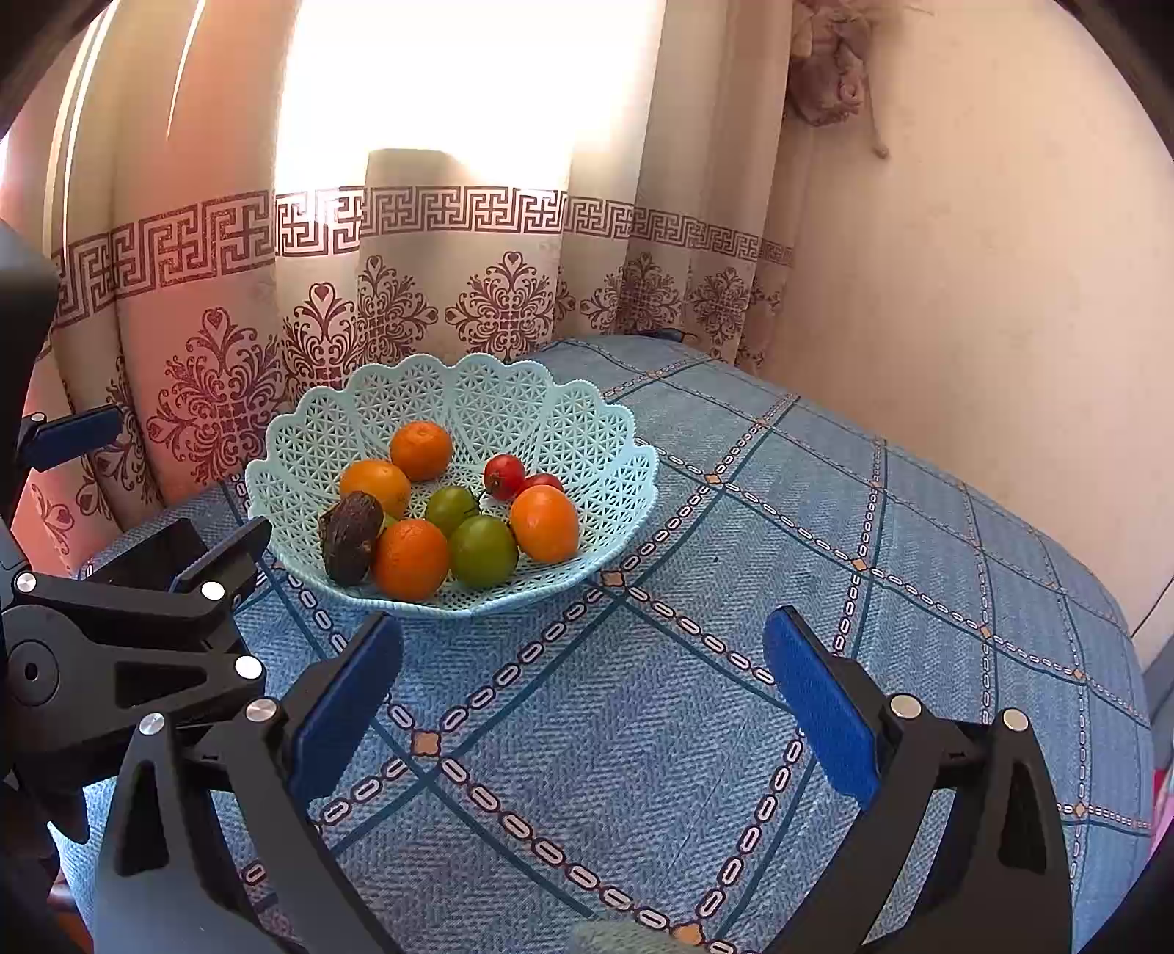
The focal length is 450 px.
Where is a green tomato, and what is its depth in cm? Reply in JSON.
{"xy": [483, 548], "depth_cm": 20.0}
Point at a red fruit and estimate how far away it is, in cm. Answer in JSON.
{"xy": [503, 472], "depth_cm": 25.4}
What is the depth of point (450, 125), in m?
0.323
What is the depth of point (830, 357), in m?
0.967
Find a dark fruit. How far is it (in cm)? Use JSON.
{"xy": [348, 528], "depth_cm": 16.5}
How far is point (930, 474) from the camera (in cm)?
40.3
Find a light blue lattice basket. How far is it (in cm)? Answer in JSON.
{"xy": [495, 409], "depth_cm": 30.6}
